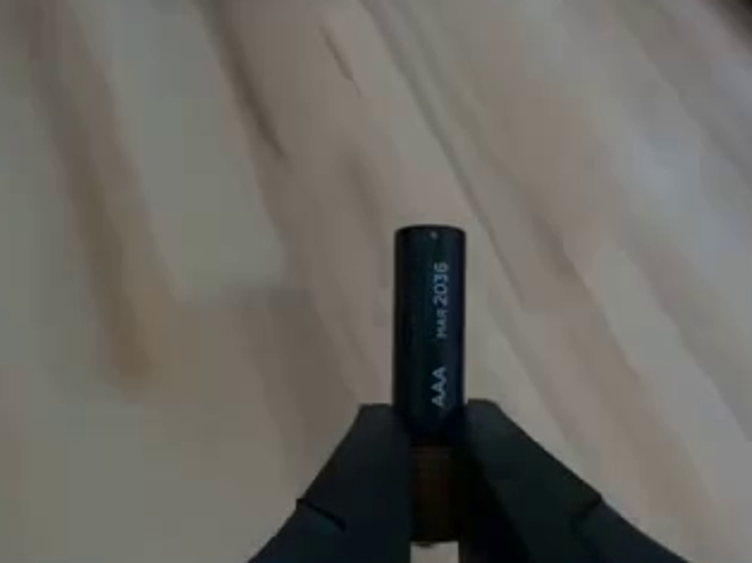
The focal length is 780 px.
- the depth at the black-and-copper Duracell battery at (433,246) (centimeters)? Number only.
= 10.6
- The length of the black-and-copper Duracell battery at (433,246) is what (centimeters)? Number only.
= 4.1
